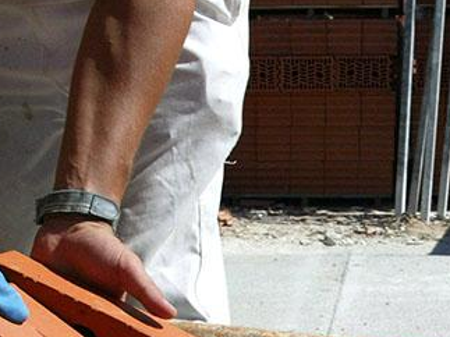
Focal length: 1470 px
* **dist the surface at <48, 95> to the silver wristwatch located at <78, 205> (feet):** 1.2
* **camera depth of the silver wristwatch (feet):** 3.6
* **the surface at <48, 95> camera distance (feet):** 4.7
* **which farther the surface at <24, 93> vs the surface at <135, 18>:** surface at <24, 93>
